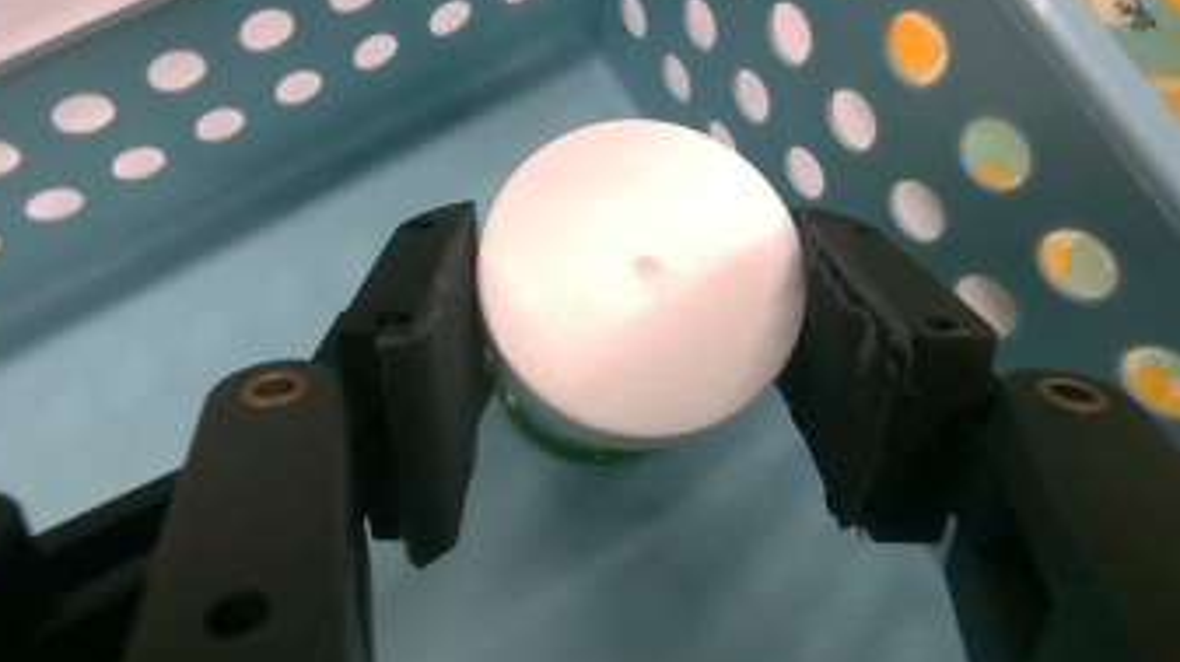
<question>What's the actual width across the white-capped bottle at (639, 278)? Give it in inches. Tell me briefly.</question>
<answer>The white-capped bottle at (639, 278) measures 1.5 in across.</answer>
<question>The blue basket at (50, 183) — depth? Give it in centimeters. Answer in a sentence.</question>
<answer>In this image, the depth of the blue basket at (50, 183) is roughly 12.1 cm.</answer>
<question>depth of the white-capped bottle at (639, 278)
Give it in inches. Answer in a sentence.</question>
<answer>From the viewpoint of this photo, the white-capped bottle at (639, 278) is 3.3 in away.</answer>
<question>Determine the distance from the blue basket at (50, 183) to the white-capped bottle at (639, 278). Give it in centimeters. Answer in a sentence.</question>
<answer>In the real scene, the blue basket at (50, 183) and the white-capped bottle at (639, 278) are separated by 10.1 cm, point to point.</answer>
